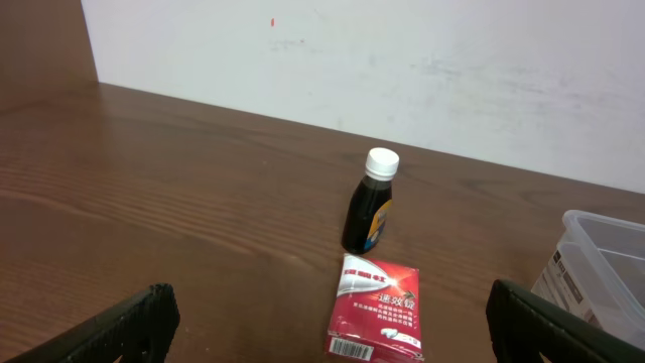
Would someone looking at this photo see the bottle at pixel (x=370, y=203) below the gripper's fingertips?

no

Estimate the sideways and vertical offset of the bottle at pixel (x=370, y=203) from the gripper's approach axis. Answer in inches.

1.7 right, 3.4 down

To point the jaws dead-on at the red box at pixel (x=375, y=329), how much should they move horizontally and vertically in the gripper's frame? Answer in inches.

1.5 right, 5.0 down

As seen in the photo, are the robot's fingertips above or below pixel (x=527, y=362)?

above

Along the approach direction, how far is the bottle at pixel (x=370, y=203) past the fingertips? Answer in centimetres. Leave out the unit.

20.9

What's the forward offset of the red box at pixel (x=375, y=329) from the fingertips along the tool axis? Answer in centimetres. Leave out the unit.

9.5

